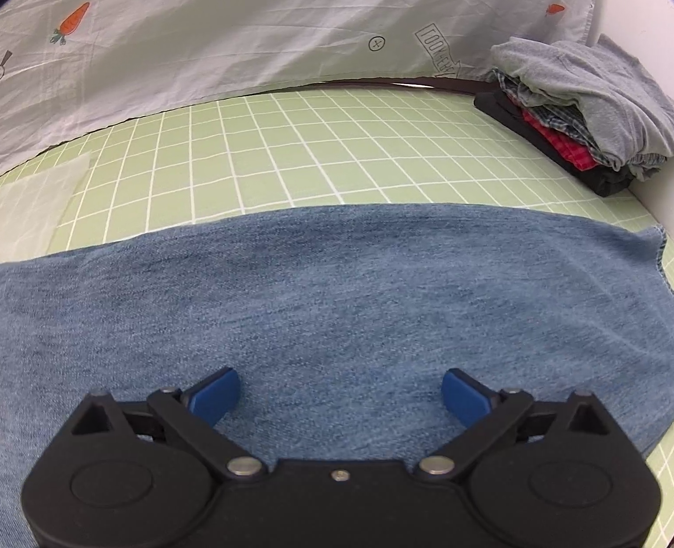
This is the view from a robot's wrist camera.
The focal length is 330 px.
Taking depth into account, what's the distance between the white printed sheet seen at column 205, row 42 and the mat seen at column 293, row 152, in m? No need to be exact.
Approximately 0.25 m.
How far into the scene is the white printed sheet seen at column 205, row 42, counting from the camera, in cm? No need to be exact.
Approximately 34 cm.
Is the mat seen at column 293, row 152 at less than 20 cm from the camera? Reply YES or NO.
NO.
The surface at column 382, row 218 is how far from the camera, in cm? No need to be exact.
Approximately 21 cm.
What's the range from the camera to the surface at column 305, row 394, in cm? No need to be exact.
Approximately 15 cm.
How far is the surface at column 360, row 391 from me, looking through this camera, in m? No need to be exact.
Approximately 0.15 m.
